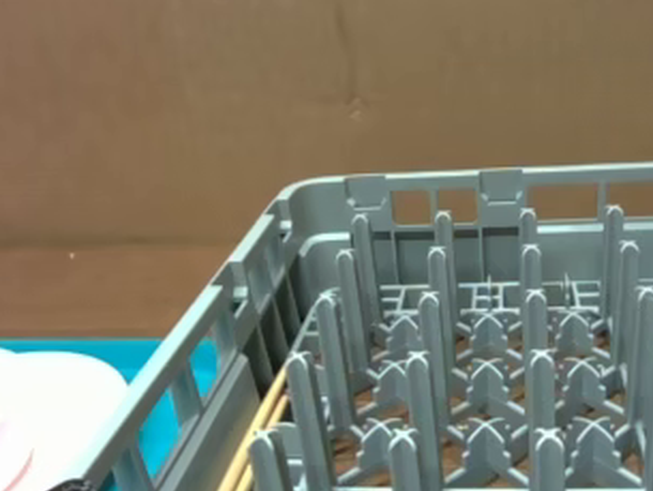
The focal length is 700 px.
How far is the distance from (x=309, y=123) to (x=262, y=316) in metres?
0.246

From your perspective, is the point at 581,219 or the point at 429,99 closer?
the point at 581,219

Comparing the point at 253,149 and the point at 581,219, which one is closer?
the point at 581,219

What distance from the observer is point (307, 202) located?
49.1cm

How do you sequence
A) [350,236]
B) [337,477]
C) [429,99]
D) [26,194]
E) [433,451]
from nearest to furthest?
[433,451]
[337,477]
[350,236]
[429,99]
[26,194]

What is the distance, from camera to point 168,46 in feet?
2.027

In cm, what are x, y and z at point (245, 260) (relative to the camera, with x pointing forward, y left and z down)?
(39.4, 4.3, 0.8)

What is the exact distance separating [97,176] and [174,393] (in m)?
0.422

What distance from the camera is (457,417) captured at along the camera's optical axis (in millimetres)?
376

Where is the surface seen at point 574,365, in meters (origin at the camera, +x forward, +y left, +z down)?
(0.372, -0.139, 0.067)

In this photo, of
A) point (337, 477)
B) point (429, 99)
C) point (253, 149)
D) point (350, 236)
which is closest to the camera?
point (337, 477)

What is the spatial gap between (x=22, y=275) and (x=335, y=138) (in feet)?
1.035

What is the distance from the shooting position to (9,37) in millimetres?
655

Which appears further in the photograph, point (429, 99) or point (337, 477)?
point (429, 99)

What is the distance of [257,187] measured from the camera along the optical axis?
25.69 inches

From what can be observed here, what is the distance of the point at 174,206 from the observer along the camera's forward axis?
2.244 feet

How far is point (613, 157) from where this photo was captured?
55.4 centimetres

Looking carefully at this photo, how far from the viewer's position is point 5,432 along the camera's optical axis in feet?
1.215

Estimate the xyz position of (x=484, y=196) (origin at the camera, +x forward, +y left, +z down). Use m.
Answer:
(0.472, -0.110, -0.034)

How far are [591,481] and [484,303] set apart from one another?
17.7 centimetres

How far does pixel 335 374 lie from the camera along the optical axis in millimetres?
384

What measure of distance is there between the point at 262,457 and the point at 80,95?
49.3 centimetres

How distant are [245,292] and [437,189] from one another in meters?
0.160
